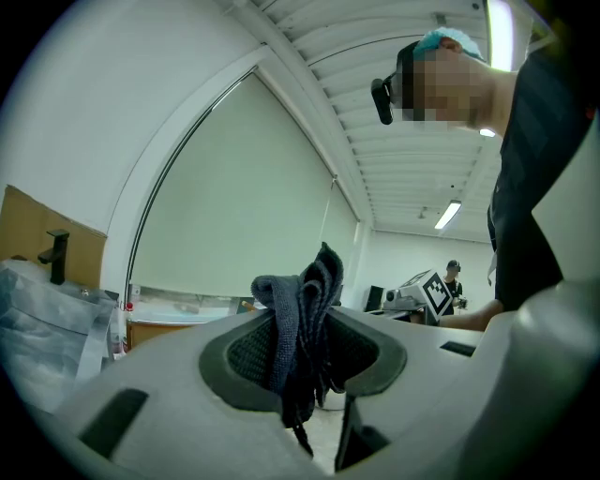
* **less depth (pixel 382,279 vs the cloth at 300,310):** the cloth at 300,310
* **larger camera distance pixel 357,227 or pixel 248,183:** pixel 357,227
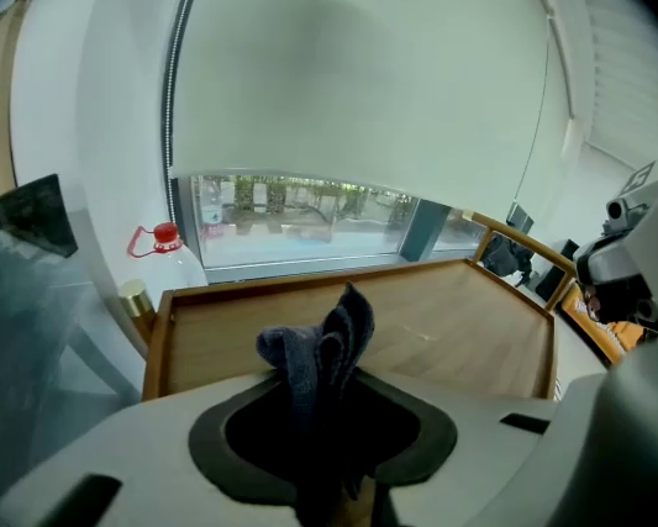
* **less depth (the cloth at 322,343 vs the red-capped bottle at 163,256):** the cloth
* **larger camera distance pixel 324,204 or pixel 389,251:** pixel 389,251
